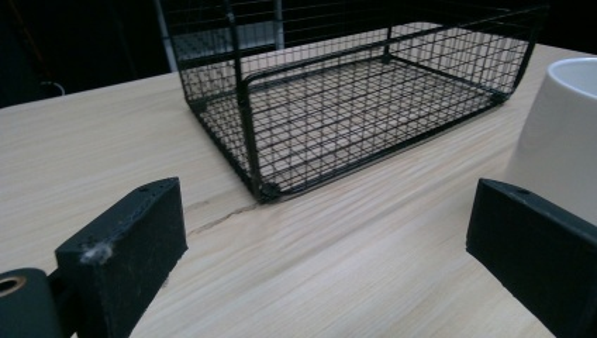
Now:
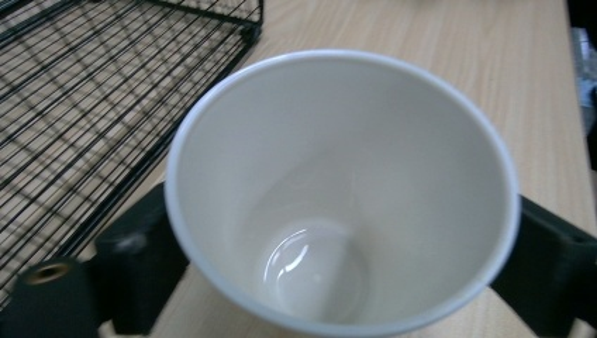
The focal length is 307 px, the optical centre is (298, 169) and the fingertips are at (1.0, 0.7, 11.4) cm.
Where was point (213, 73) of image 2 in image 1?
[453, 116]
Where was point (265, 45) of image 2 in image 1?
[506, 109]
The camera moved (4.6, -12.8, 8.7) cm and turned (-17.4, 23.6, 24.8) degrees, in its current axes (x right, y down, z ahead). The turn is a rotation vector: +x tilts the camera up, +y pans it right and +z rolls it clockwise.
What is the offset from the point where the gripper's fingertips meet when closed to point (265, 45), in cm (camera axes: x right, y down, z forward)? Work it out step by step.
Match in image 1: (506, 109)
Lens distortion: small
Without the rotation = (506, 109) rotated by (17.4, -23.6, -24.8) degrees = (313, -35)
Shift in y = -35 - 45 = -80 px
Pixels from centre = -35 - 169 = -204 px
Depth = (focal length × move down - pixels from centre × move ahead) / shift = (307 × (-12.8) - (-204) × 8.7) / (-80) = (-3929.6 - (-1774.8)) / (-80) = -2154.8 / (-80) = 26.9 cm
Right of the camera = (x - centre x) × depth / focal length = (265 - 298) × 26.9 / 307 = -2.9 cm
Down from the camera = (y - centre y) × depth / focal length = (45 - 169) × 26.9 / 307 = -10.9 cm
From the fingertips = (right, down, depth) - fingertips = (-2.9, -10.9, 26.9) - (1.0, 0.7, 11.4) = (-3.9, -11.6, 15.5) cm
Between the fingers? no
